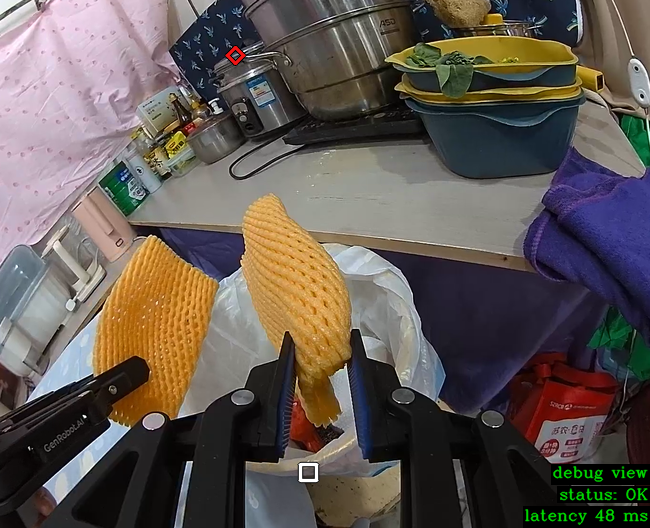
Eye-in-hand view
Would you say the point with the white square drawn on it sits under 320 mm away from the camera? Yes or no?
Yes.
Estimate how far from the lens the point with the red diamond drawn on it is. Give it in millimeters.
566 mm.
